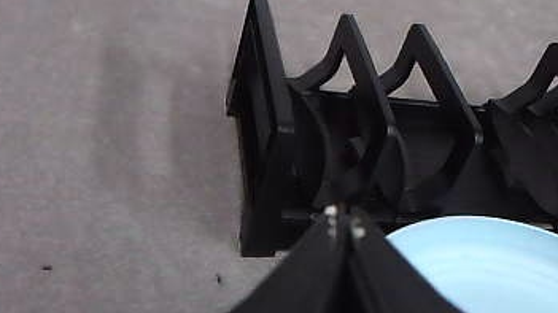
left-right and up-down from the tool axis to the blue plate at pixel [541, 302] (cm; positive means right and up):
(10.0, -16.3)
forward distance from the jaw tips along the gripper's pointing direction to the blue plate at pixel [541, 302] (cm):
20.5
